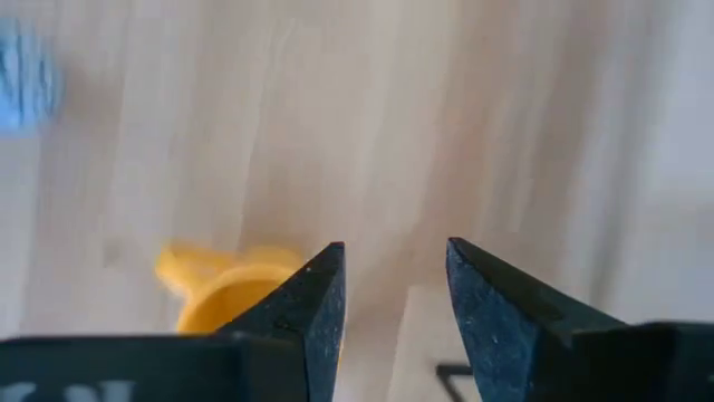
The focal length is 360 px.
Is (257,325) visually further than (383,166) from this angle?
No

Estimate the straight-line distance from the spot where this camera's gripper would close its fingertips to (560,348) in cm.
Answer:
5.8

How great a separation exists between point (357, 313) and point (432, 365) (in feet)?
0.28

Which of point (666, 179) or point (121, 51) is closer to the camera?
point (121, 51)

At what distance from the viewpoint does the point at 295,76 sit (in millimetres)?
271

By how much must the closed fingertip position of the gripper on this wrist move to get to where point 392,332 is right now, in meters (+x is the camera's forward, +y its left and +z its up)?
(0.195, -0.020, -0.091)

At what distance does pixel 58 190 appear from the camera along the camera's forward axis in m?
0.25

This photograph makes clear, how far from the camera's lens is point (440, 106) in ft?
0.96

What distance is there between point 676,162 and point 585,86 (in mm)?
123

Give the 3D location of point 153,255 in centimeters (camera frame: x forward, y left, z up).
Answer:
(26.5, 14.9, -3.9)

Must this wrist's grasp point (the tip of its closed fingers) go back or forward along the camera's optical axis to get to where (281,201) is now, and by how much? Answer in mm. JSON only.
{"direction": "forward", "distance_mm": 168}

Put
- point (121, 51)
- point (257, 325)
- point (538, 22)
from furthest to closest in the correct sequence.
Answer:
point (538, 22)
point (121, 51)
point (257, 325)

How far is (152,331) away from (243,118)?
0.568 ft

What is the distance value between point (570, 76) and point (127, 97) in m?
0.35

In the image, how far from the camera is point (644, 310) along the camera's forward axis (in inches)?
13.67

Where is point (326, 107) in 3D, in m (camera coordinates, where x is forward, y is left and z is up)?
(0.277, 0.022, 0.072)

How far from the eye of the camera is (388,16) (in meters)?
0.28

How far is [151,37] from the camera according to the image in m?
0.25

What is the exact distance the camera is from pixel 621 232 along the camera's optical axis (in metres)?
0.34

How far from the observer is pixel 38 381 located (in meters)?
0.04

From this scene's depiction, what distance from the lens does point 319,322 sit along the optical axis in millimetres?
68

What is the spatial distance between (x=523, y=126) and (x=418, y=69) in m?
0.10

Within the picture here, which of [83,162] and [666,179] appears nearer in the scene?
[83,162]

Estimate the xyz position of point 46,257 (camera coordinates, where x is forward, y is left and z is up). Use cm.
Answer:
(25.2, 21.8, -3.9)

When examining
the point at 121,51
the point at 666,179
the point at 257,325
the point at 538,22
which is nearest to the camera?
the point at 257,325

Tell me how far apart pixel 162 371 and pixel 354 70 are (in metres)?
0.27

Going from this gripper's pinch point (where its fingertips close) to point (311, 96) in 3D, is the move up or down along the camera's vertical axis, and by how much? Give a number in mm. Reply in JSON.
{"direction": "up", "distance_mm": 98}
